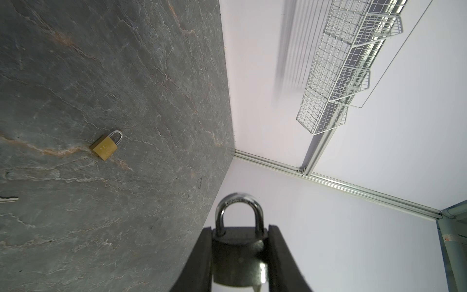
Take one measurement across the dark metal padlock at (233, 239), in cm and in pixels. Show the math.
True size ≈ 2.6 cm
Edge pixels: (211, 240), (264, 239)
Size in pixels = √((264 − 211)² + (240 − 239)²) = 53 px
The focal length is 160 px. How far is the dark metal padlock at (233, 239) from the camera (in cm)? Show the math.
Depth = focal length × true size ÷ size in pixels = 160 × 2.6 ÷ 53 = 7.8 cm
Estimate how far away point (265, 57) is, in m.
0.515
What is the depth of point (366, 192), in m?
0.775
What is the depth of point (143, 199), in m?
0.330
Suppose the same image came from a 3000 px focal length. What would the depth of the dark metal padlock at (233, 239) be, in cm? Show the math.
Depth = focal length × true size ÷ size in pixels = 3000 × 2.6 ÷ 53 = 147.2 cm
